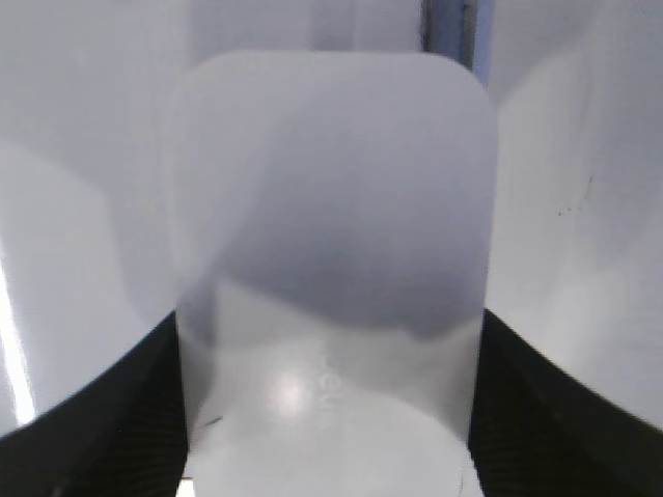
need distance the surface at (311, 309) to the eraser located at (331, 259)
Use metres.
0.011 metres
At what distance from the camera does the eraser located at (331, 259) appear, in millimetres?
96 millimetres
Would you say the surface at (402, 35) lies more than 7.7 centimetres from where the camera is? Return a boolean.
true
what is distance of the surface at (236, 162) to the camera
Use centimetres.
9.1 centimetres
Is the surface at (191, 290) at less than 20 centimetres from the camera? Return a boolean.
true
